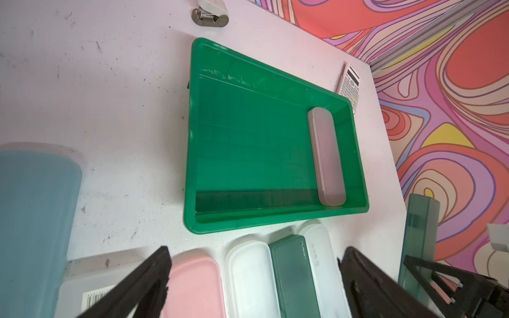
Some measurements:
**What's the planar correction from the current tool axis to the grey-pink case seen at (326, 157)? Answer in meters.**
0.159 to the right and 0.093 down

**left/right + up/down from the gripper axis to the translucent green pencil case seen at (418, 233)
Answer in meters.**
0.272 to the right and 0.154 down

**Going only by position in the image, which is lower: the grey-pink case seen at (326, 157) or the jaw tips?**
the jaw tips

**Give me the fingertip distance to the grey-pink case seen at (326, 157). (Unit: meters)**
0.345

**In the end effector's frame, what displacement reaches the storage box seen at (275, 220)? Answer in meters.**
0.029 to the right, 0.102 down and 0.125 forward

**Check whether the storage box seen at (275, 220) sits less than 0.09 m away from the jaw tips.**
no

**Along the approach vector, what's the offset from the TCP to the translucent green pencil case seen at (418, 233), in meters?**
0.147

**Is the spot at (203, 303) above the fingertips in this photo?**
no

